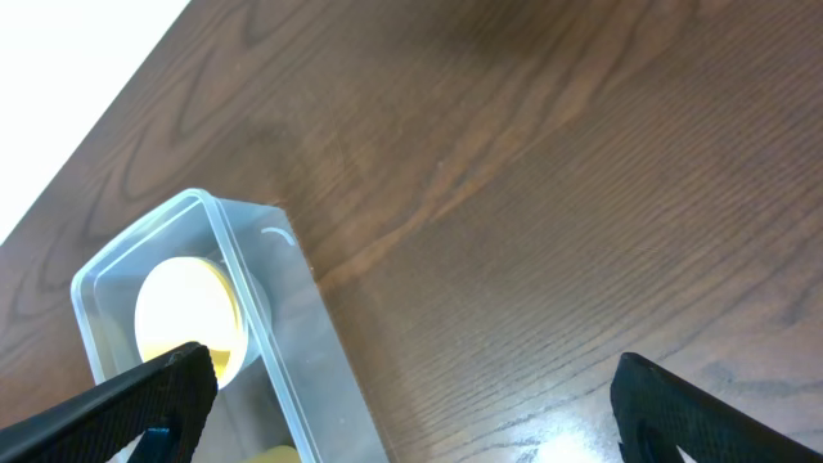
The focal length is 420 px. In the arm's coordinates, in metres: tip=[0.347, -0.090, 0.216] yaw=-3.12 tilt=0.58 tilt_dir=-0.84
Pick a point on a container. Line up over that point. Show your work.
Container: at (292, 404)
Where the gripper would land: (533, 278)
Gap right in the picture ≈ -0.142 m
Gap up in the picture ≈ -0.081 m
Picture right, in the arm's axes = (cos(yaw), sin(yaw)) = (cos(-3.12), sin(-3.12)) = (-1.000, -0.022)
Picture up, in the arm's axes = (-sin(yaw), cos(yaw)) = (0.022, -1.000)
Move = gap right × picture right + gap up × picture up = -0.142 × (-1.000, -0.022) + (-0.081) × (0.022, -1.000) = (0.140, 0.084) m
Target = tip + move = (0.347, -0.090) + (0.140, 0.084) = (0.487, -0.006) m
Length of the move = √(0.140² + 0.084²) = 0.163 m
Already lined up (within 0.02 m)? 0.163 ≥ 0.02, so no
